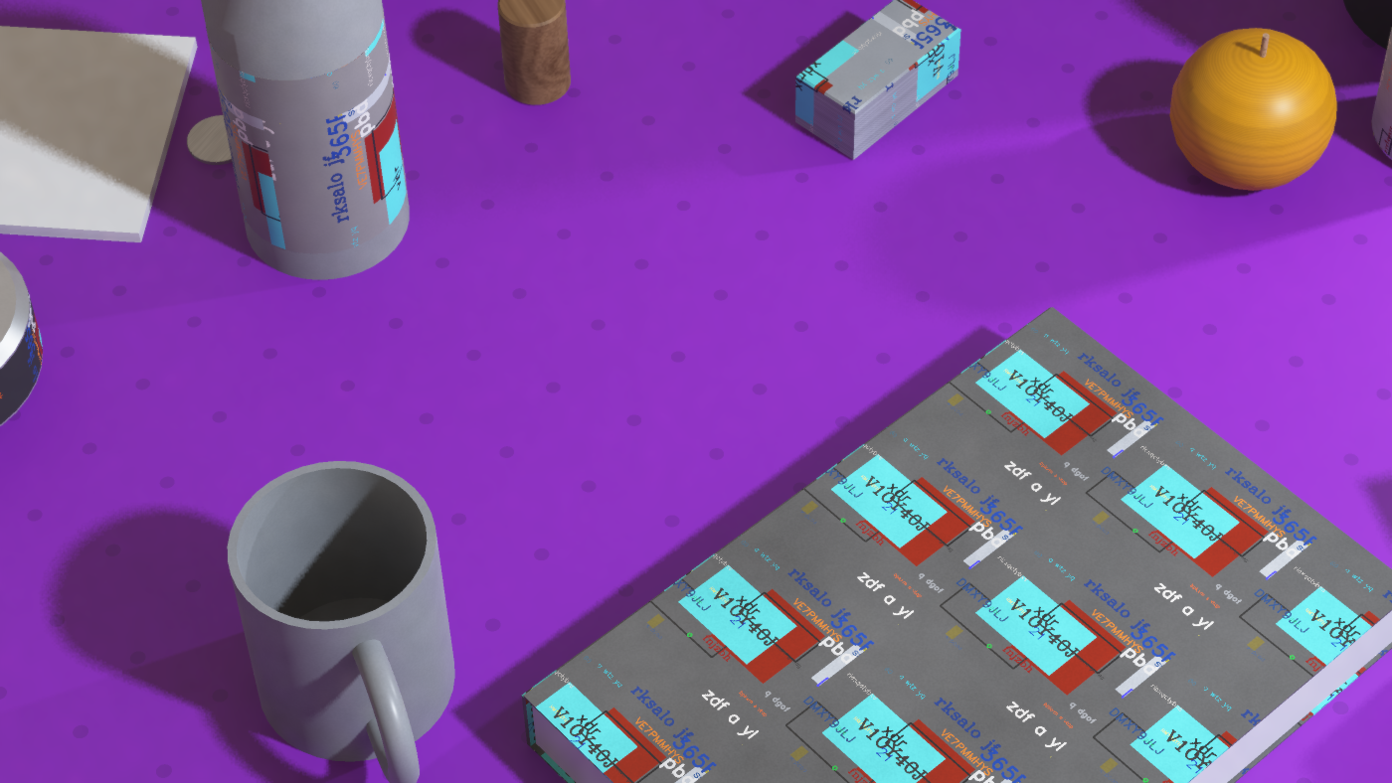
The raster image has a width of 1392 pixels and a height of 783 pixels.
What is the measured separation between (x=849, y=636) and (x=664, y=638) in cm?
6.1

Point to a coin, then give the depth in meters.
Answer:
(210, 141), 1.206 meters

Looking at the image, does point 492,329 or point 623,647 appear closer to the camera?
point 623,647

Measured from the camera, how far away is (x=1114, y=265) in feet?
3.806

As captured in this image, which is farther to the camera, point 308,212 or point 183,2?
point 183,2

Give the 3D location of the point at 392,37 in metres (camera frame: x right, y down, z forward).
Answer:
(-0.123, -0.144, 1.245)

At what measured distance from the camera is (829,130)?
119.5 cm

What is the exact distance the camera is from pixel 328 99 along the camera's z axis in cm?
109.1

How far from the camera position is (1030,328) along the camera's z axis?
3.612ft

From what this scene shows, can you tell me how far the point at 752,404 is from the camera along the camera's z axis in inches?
44.11

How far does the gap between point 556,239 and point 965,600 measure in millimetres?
242

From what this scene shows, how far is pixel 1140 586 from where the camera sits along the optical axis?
102.9cm

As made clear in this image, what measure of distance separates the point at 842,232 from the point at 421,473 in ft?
0.633

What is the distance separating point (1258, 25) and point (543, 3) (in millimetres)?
291

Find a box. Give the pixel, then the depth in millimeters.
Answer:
(877, 77), 1187 millimeters

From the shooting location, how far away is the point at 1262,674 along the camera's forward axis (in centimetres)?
100.6

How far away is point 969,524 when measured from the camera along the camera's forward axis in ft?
3.433

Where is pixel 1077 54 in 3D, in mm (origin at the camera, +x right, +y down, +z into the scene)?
(153, -136, 1232)

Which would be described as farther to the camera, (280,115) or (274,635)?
(280,115)
